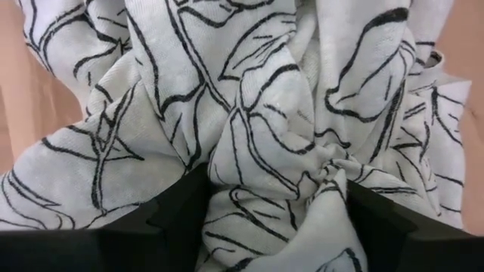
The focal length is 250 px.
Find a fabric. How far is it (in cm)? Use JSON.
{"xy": [291, 91], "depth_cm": 8.1}
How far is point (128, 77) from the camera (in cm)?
9.2
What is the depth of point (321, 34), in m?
0.085
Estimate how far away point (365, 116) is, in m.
0.089
